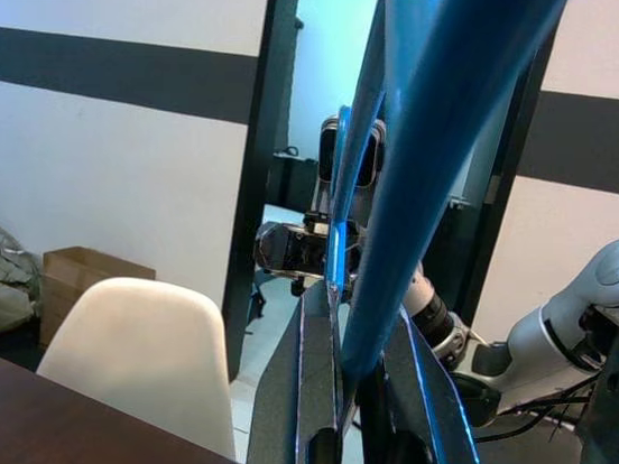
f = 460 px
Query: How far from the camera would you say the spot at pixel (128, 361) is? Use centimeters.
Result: 72.1 centimeters
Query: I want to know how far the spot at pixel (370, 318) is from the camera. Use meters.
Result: 0.066 meters
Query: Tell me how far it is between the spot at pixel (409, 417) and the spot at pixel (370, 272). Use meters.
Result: 0.024 meters
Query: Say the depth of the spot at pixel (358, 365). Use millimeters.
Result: 74 millimeters
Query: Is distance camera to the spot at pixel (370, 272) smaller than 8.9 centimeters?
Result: yes
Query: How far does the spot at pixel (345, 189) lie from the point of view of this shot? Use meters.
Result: 0.133 meters
